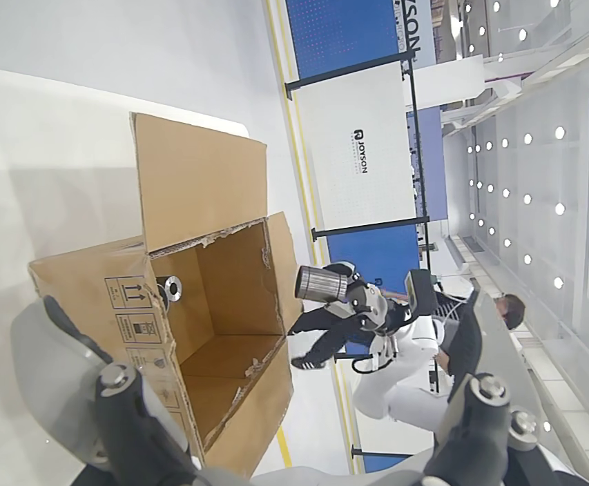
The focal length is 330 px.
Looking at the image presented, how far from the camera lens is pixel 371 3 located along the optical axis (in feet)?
9.35

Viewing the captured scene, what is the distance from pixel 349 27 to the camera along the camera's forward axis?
2937 millimetres

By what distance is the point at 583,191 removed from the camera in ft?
15.76

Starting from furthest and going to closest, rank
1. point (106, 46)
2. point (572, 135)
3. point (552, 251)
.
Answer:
point (552, 251) → point (572, 135) → point (106, 46)

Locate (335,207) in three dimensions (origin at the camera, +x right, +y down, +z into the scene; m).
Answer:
(0.409, -0.347, 3.310)

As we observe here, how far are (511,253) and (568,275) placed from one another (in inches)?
64.20

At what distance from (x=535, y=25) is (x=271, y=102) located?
506.3 centimetres

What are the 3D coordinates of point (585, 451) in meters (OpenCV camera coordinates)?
(3.910, 2.761, 3.736)

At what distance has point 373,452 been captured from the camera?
375.7 centimetres

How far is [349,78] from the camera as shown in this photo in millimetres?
3014

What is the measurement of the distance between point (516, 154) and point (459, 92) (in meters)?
2.46

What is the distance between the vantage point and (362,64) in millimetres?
2957

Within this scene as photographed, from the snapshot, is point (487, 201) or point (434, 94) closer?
point (434, 94)

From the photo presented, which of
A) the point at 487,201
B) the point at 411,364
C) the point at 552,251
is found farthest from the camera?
the point at 487,201

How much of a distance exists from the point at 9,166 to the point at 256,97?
95.80 inches

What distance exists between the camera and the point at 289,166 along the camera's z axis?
307.9 cm

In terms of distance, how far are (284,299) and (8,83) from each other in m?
0.48

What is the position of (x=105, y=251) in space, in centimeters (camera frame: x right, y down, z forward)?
(-19.6, 0.9, 35.0)

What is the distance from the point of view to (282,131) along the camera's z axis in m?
3.02

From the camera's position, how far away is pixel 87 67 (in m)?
1.22

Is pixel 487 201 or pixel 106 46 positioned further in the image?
pixel 487 201

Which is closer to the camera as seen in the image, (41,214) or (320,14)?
(41,214)

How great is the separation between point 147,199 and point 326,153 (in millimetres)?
3052
